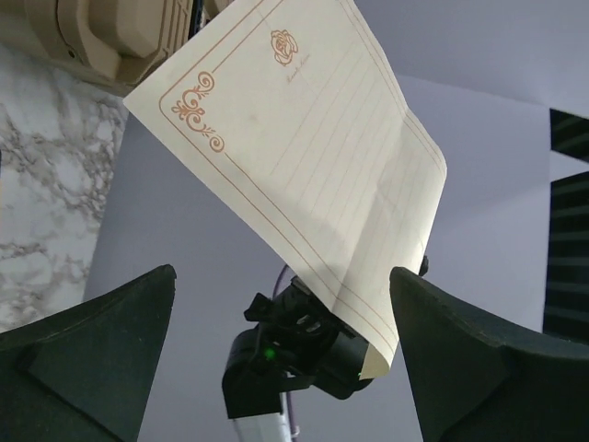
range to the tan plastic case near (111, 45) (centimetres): 27.7
